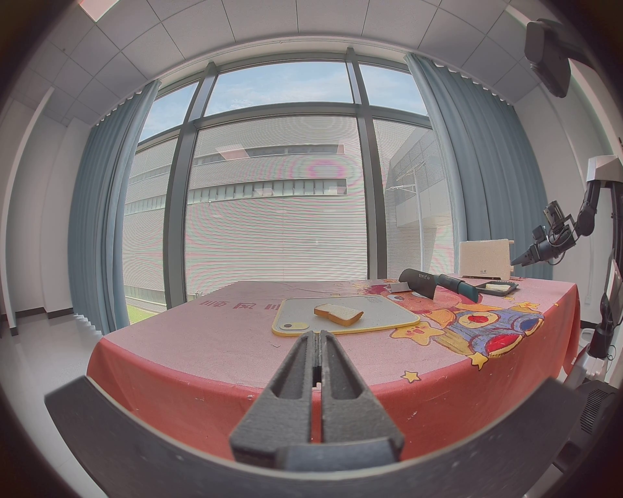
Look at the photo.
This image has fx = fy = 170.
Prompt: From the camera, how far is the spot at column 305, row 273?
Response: 1106 millimeters.

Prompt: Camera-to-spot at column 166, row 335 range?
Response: 195 millimeters.

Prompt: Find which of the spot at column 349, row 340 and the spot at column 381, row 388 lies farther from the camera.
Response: The spot at column 349, row 340.

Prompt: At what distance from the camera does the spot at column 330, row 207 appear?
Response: 1107 millimeters.

